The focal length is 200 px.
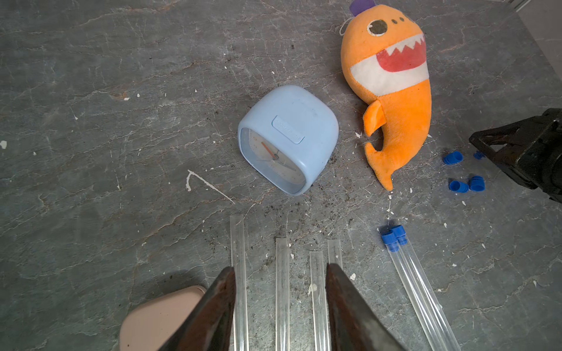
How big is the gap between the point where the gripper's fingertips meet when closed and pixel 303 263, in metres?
0.149

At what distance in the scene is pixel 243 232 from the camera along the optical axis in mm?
230

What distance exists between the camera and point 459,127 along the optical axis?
337 millimetres

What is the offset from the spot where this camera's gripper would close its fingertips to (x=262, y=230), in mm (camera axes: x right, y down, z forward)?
(-22, 20, 140)

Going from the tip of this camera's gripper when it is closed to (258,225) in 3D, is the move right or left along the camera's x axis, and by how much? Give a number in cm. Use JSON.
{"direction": "left", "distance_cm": 2.7}

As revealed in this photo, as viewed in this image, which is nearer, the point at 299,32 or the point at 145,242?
the point at 145,242

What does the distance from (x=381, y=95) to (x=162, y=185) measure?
30.2 cm

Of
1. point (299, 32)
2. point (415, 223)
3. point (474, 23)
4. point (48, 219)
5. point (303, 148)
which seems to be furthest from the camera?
point (474, 23)

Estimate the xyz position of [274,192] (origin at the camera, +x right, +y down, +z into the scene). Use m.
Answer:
(-0.009, 0.030, 0.251)

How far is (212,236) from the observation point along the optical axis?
0.737 feet

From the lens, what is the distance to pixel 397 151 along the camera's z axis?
26.4cm

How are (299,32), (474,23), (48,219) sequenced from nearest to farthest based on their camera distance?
1. (48,219)
2. (299,32)
3. (474,23)

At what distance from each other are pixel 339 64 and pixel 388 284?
0.316 metres

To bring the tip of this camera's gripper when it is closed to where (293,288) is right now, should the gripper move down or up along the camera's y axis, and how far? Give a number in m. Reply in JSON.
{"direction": "down", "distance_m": 0.077}

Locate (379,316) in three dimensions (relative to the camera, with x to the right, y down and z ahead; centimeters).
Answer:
(11.4, 16.1, 22.6)

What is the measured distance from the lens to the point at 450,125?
33.5 cm

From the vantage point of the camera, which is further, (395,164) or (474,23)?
(474,23)

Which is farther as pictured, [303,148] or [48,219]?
[48,219]

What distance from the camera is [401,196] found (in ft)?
0.914

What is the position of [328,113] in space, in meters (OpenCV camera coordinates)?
(0.046, -0.049, 0.193)

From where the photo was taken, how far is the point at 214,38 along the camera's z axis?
0.314 m

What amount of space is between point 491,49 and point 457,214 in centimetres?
38.7

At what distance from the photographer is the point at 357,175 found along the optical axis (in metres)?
0.278

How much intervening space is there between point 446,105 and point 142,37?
0.511 meters

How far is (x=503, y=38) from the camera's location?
0.444 metres

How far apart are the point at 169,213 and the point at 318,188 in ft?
0.599
